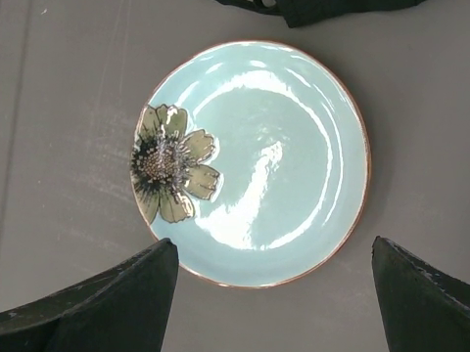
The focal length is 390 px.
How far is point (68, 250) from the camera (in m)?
0.369
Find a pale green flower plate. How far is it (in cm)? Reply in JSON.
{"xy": [252, 160], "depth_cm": 32.1}
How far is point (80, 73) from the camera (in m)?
0.348
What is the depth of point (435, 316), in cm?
9.1
